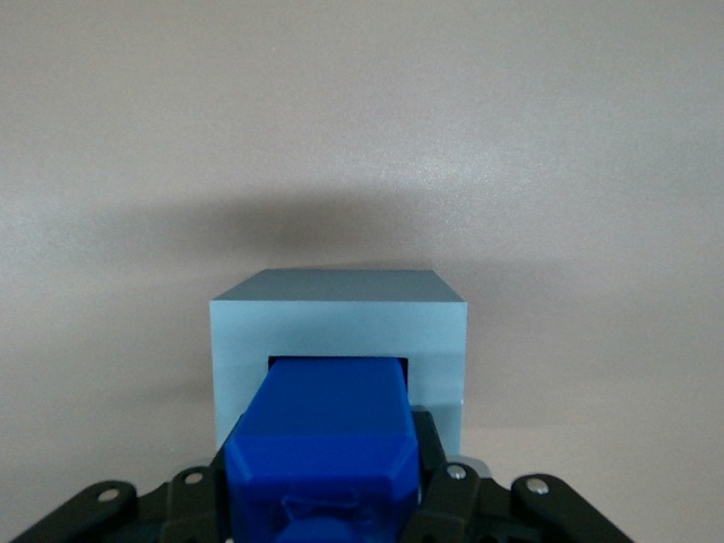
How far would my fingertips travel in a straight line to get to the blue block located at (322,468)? The gap is 0.056 m.
